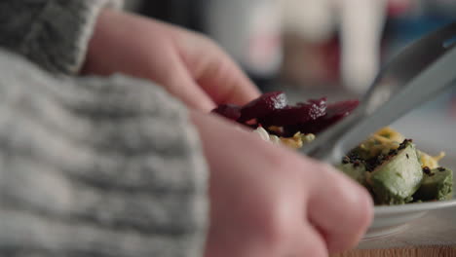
**Question:** For a 2.2 inches opening, is the avocado slice at (397, 176) narrow enough?
(A) No
(B) Yes
**Answer:** B

**Question:** what is distance of the avocado slice at (397, 176) to the camera
(A) 121.3 inches
(B) 17.8 inches
(C) 33.7 inches
(D) 64.0 inches
**Answer:** B

